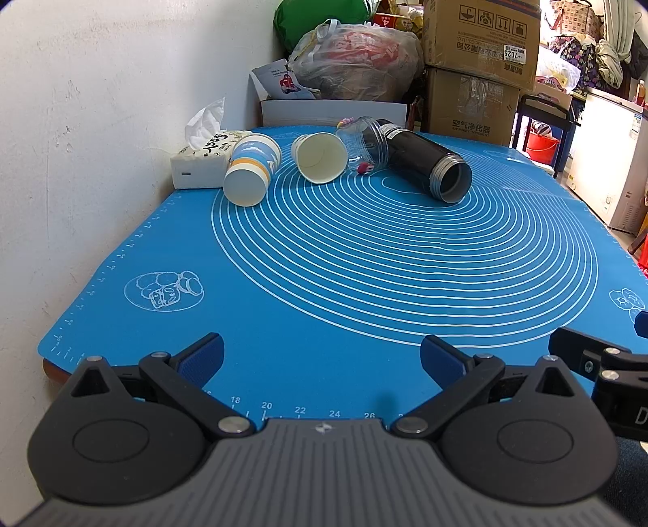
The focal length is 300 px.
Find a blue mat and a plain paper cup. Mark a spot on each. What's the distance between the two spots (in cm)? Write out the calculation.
Blue mat: at (324, 284), depth ≈ 24.1 cm
Plain paper cup: at (320, 157), depth ≈ 38.0 cm
Difference across the image ≈ 15.6 cm
Depth difference = 38.0 - 24.1 = 13.9 cm
Total distance = √(difference across the image² + depth difference²) = √(15.6² + 13.9²) = 20.9 cm
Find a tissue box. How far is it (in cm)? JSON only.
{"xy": [199, 166], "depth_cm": 37.0}
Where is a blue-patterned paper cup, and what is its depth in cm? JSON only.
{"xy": [252, 170], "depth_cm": 31.6}
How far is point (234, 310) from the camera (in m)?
0.218
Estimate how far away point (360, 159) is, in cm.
40.2
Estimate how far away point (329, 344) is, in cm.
19.4
